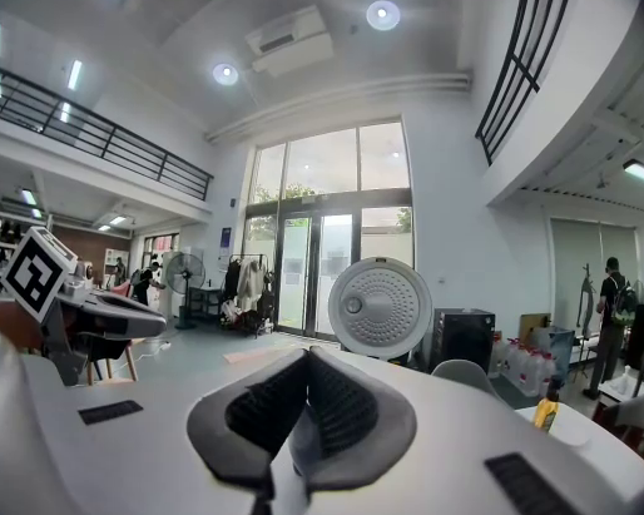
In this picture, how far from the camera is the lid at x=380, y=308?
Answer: The camera is 52.3cm from the lid at x=380, y=308.
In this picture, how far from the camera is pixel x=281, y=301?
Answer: The camera is 429.5cm from pixel x=281, y=301.
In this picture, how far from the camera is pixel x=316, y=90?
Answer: The camera is 417.0cm from pixel x=316, y=90.
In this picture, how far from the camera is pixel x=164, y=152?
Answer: The camera is 372.9cm from pixel x=164, y=152.
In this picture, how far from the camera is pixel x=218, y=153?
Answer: The camera is 548.5cm from pixel x=218, y=153.
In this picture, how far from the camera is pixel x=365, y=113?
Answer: The camera is 405.7cm from pixel x=365, y=113.
